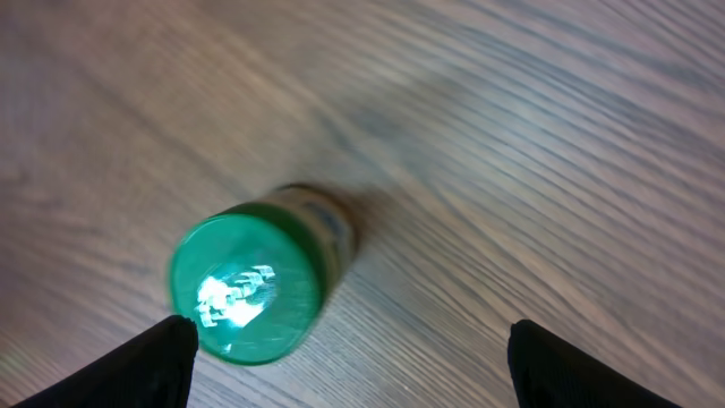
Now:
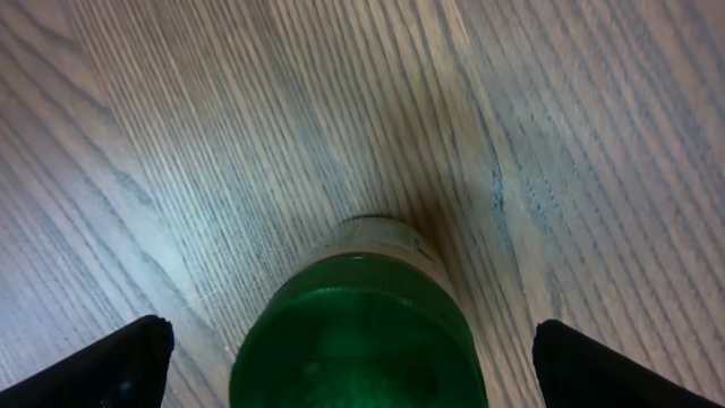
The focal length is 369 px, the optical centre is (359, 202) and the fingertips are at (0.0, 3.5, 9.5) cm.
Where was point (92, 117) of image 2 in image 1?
[90, 238]
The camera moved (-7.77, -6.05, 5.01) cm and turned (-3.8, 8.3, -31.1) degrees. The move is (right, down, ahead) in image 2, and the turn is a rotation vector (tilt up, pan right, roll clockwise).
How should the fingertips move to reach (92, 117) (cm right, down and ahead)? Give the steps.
Same point in image 1: (90, 238)
Lens distortion: small
With the camera's turn undone = (90, 238) rotated by (3.8, -8.3, 31.1) degrees = (28, 38)
Parallax in y = 38 − 117 = -79 px
Pixels from centre = 38 − 202 = -164 px
Depth = (focal length × move down − pixels from centre × move ahead) / parallax = (369 × (-6.05) − (-164) × 5.01) / (-79) = (-2232.45 − (-821.64)) / (-79) = -1410.81 / (-79) = 17.9 cm
Right of the camera ≈ -13.2 cm
Down from the camera ≈ -4.1 cm
From the fingertips = (right, down, depth) − fingertips = (-13.2, -4.1, 17.9) − (0.0, 3.5, 9.5) = (-13.2, -7.6, 8.4) cm
Would closing now pinch that exact spot? no
